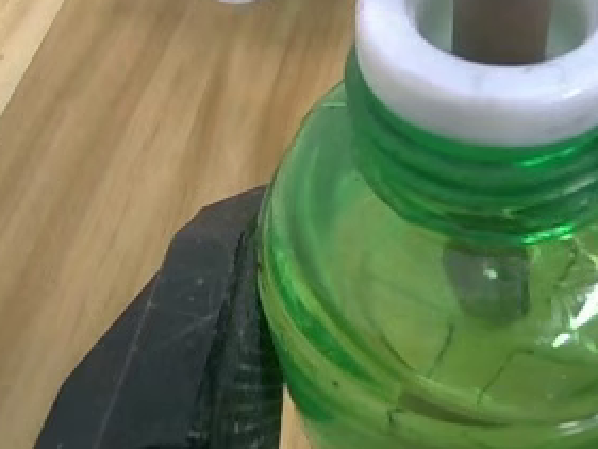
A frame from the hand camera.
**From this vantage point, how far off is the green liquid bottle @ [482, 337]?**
~66 mm

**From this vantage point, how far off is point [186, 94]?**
~285 mm

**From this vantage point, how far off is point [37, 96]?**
~280 mm

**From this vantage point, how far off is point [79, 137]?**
~273 mm

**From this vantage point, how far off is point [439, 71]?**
~57 mm

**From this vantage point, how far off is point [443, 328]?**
~67 mm

